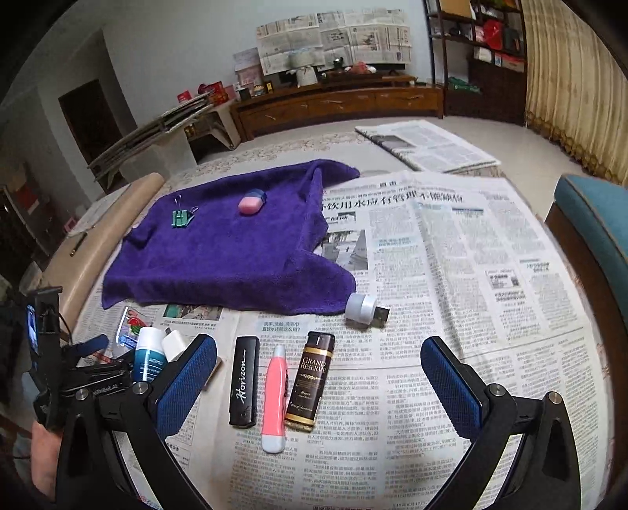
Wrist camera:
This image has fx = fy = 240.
Depth of the white USB light seen at (367, 309) from the viewer?
A. 18.3 cm
B. 35.5 cm
A
What's the z-distance of the brown lighter seen at (310, 379) from the camera?
A. 26.3 cm
B. 16.7 cm
B
Work out which of the black lighter seen at (243, 383) and the towel seen at (228, 251) is closer to the camera.
A. the towel
B. the black lighter
B
I'm wondering how far the brown lighter seen at (310, 379) is from the surface at (284, 259).
A. 9.2 cm
B. 13.3 cm
B
Please give distance of the towel seen at (228, 251) from the surface at (440, 135).
A. 18.2 cm
B. 48.4 cm
C. 29.7 cm
D. 78.8 cm
B
